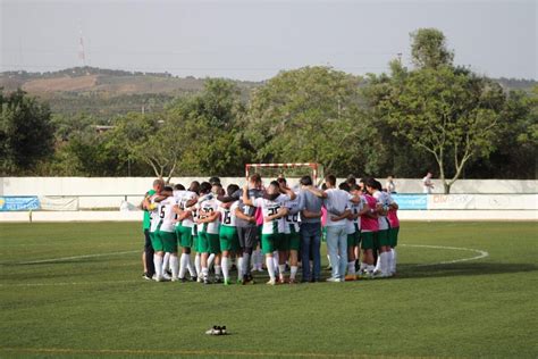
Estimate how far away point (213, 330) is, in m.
13.844
